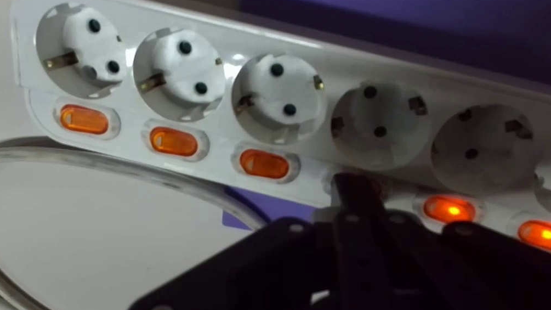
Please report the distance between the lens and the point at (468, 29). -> Roughly 0.180 meters
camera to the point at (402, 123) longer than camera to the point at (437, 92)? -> Yes
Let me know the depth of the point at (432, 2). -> Roughly 0.177 meters
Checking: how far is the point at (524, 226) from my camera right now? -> Roughly 0.174 meters
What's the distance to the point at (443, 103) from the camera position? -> Roughly 0.155 meters
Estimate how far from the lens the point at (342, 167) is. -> Roughly 0.174 meters
